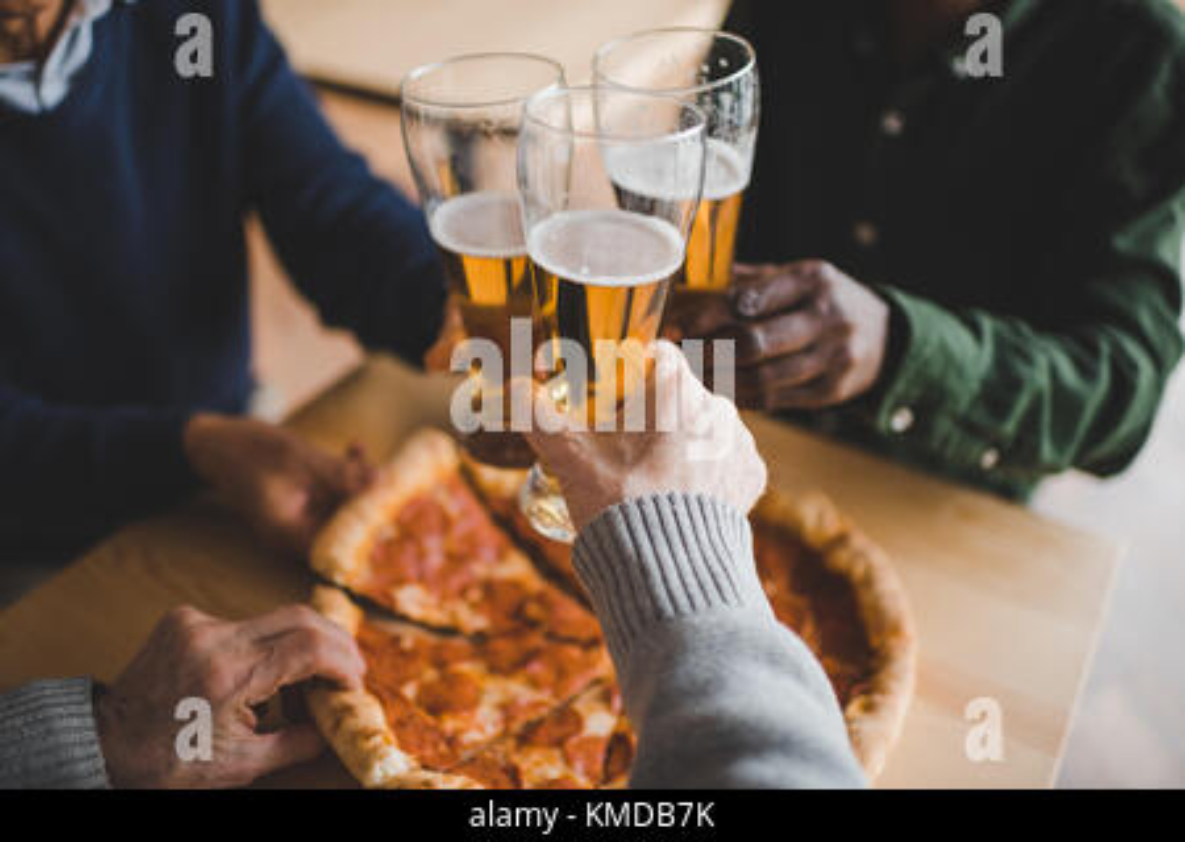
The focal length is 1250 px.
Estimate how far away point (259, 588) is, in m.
0.744
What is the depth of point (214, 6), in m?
0.881
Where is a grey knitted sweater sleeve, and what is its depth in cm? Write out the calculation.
Position in the image: (707, 653)
Edge pixels: (617, 506), (791, 788)
Size in pixels = sqrt((791 - 617)^2 + (788 - 506)^2) = 331 px
Physical size ≈ 13.8 cm
Depth = focal length * physical size / size in pixels = 1250 * 13.8 / 331 = 52.1 cm
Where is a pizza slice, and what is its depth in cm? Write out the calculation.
Position in the image: (441, 695)
Edge pixels: (314, 714), (609, 669)
Size in pixels = sqrt((609 - 314)^2 + (714 - 669)^2) = 298 px
Physical size ≈ 16.4 cm
Depth = focal length * physical size / size in pixels = 1250 * 16.4 / 298 = 68.8 cm
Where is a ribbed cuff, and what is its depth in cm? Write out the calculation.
Position in the image: (667, 564)
Edge pixels: (580, 577), (751, 548)
Size in pixels = sqrt((751 - 580)^2 + (577 - 548)^2) = 173 px
Physical size ≈ 7.5 cm
Depth = focal length * physical size / size in pixels = 1250 * 7.5 / 173 = 54.2 cm
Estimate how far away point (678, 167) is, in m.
0.556
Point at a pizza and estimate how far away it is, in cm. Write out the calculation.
Position in the image: (541, 643)
Edge pixels: (314, 606), (909, 632)
Size in pixels = sqrt((909 - 314)^2 + (632 - 606)^2) = 596 px
Physical size ≈ 34.6 cm
Depth = focal length * physical size / size in pixels = 1250 * 34.6 / 596 = 72.6 cm
